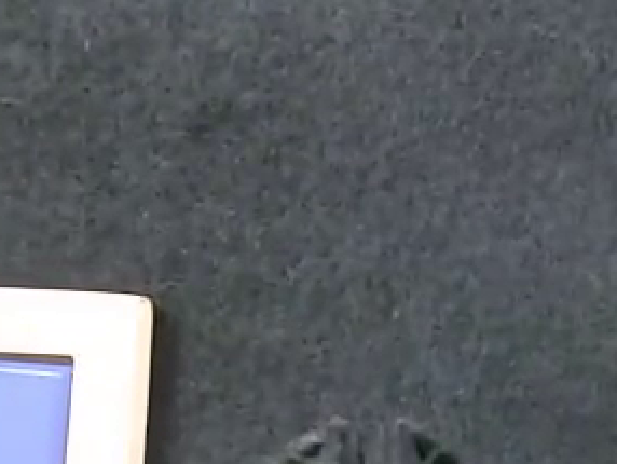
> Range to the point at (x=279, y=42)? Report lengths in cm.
16.8
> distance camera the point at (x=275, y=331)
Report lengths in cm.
16.2
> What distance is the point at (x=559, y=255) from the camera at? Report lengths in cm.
15.8
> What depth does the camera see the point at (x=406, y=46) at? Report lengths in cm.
16.6
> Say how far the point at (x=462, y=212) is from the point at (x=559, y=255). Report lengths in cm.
1.8
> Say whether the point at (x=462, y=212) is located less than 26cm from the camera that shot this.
Yes.
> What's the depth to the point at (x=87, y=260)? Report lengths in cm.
16.8
